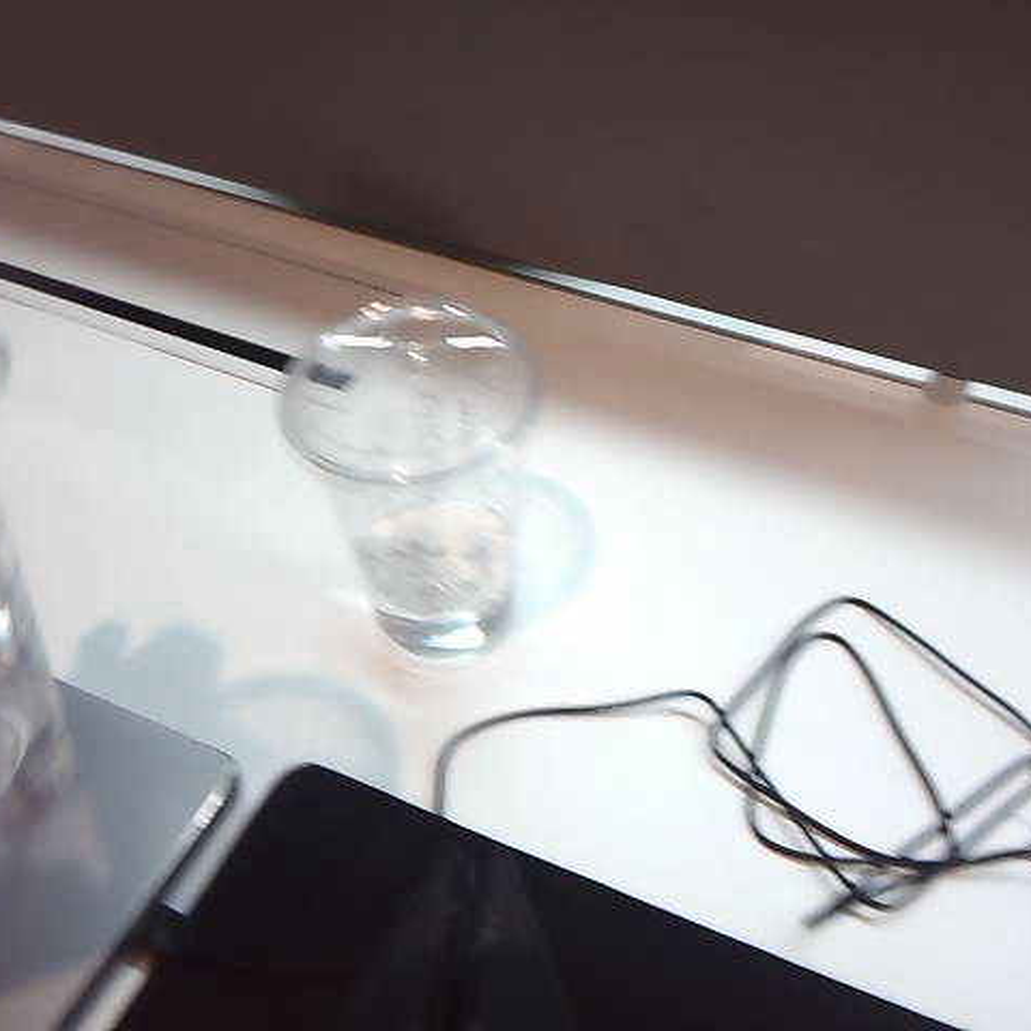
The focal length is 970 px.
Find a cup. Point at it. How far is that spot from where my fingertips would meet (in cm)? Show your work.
Where the fingertips would meet: pixel (481, 892), depth ≈ 9.6 cm
Cup: pixel (411, 402), depth ≈ 35.9 cm
Forward = object depth - fingertip depth = 35.9 - 9.6 = 26.3 cm
Right of the fingertips ≈ -5.1 cm
Down from the fingertips ≈ -7.8 cm
Straight-line distance = √(forward² + right² + down²) = √(26.3² + (-5.1)² + (-7.8)²) = 27.9 cm
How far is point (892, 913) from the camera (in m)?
0.38
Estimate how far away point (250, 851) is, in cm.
38.8
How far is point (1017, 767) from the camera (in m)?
0.42
